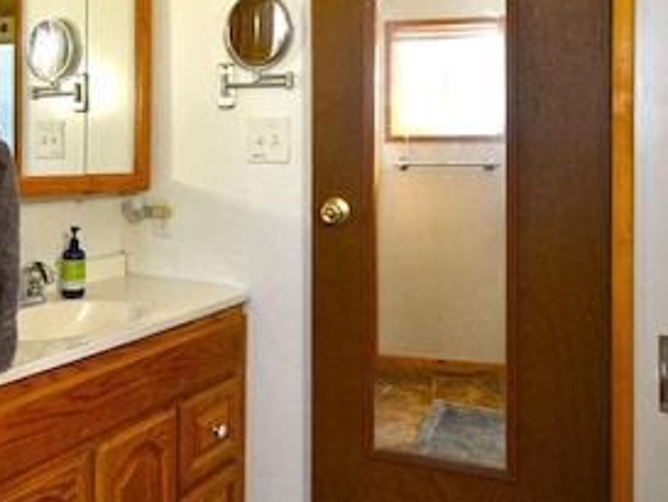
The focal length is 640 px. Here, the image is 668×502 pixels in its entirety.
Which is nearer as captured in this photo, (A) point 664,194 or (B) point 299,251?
(A) point 664,194

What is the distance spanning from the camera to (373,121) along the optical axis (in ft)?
5.73

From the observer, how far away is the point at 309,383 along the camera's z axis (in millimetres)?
1965

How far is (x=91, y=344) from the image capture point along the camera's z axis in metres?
1.38

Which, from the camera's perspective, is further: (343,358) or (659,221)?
(343,358)

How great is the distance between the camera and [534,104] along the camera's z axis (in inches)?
62.9

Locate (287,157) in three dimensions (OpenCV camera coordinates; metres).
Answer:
(-0.15, -0.29, 1.89)

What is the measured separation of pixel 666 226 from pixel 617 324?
0.24m

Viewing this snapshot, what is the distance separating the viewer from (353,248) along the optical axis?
1.80 m

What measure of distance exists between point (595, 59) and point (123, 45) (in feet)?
4.43

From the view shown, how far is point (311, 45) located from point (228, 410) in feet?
3.59

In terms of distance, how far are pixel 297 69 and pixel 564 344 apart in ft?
3.27

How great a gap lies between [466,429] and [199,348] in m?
0.72

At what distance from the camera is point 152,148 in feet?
6.77

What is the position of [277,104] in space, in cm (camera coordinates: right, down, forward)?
(-18, -45, 187)

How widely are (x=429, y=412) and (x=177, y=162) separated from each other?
106 centimetres

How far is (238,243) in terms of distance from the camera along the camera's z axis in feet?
6.54

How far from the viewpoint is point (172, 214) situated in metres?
2.07

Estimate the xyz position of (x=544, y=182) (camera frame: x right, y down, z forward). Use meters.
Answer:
(0.49, -0.18, 1.63)

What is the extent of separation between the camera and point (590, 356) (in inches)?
64.8
